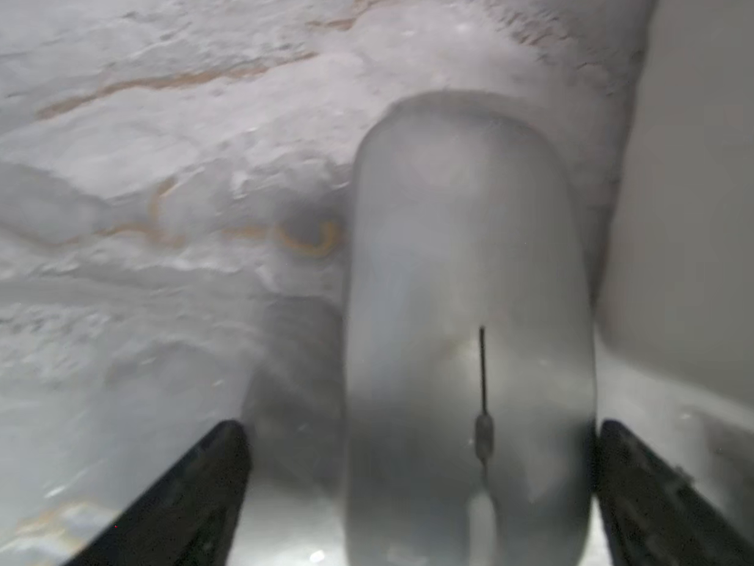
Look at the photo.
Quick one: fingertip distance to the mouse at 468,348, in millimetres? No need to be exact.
30
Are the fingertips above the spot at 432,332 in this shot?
no
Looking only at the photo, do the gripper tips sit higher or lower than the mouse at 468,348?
lower
